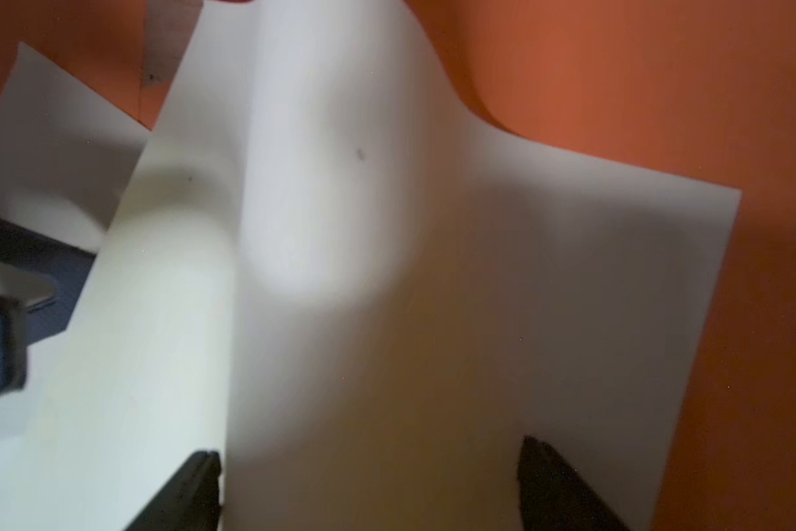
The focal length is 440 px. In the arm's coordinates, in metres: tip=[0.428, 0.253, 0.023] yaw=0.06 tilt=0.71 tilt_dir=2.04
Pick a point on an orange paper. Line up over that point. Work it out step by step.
Orange paper: at (759, 54)
Where the gripper would land: (379, 452)
Gap right in the picture: about 0.085 m
Gap up in the picture: about 0.084 m
Picture right, in the arm's axes = (cos(yaw), sin(yaw)) = (cos(0.06), sin(0.06)) = (0.998, 0.060)
Picture up, in the arm's axes = (-sin(yaw), cos(yaw)) = (-0.060, 0.998)
Move = gap right * picture right + gap up * picture up = 0.085 * (0.998, 0.060) + 0.084 * (-0.060, 0.998) = (0.080, 0.089) m
Goal = tip + move = (0.428, 0.253) + (0.080, 0.089) = (0.508, 0.342) m
Distance to move = sqrt(0.080^2 + 0.089^2) = 0.120 m
Lined up before the move (within 0.02 m)? 0.120 >= 0.02, so no
